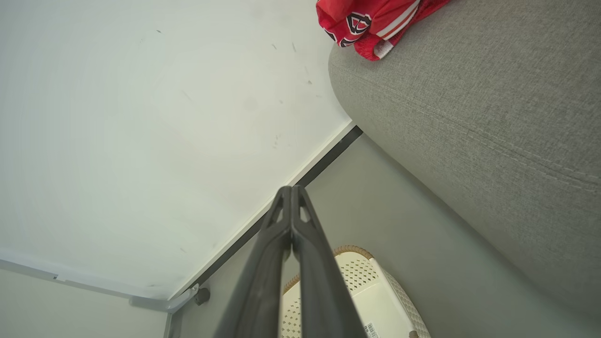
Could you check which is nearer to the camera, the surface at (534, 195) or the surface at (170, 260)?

the surface at (534, 195)

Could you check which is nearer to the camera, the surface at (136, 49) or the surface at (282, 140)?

the surface at (136, 49)

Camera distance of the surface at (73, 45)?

45.0 centimetres

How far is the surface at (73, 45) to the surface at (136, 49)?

12.7 centimetres

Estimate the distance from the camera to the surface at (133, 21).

45.3 centimetres

